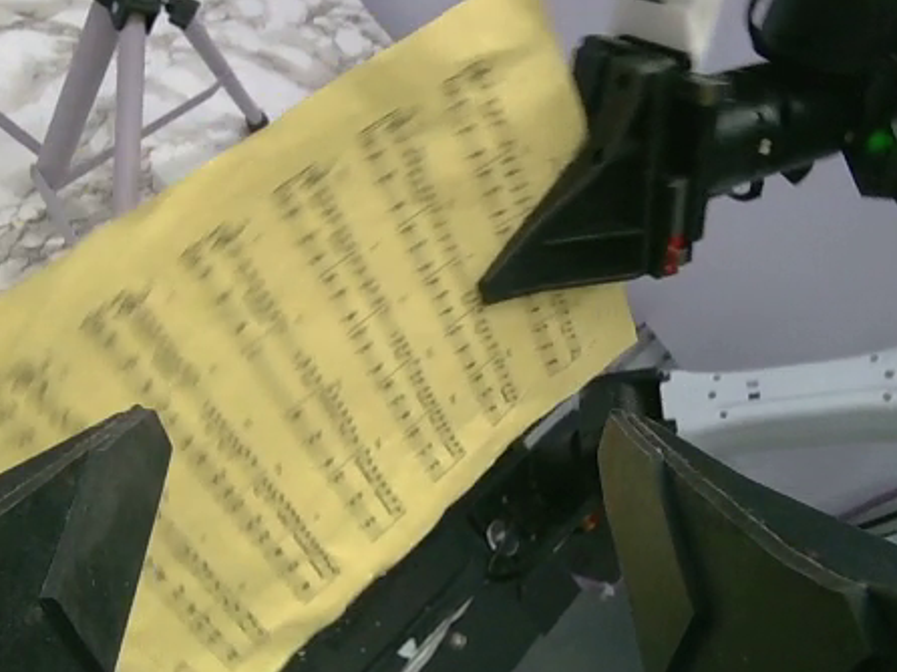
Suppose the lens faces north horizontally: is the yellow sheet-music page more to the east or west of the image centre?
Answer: West.
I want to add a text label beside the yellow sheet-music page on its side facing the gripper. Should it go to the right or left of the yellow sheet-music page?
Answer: Right.
